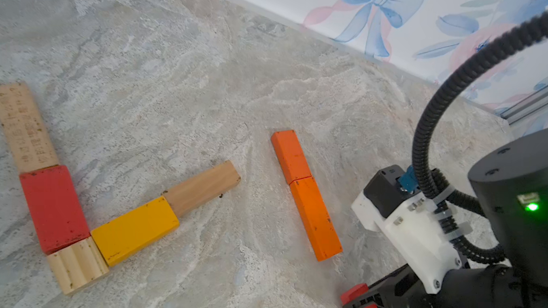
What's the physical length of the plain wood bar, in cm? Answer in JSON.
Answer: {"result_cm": 7.5}
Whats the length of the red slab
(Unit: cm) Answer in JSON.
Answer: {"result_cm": 6.1}
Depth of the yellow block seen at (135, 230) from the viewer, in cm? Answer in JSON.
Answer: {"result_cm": 22.4}
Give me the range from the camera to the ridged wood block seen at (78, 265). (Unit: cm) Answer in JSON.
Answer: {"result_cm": 20.0}
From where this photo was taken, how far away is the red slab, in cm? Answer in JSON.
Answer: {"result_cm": 20.5}
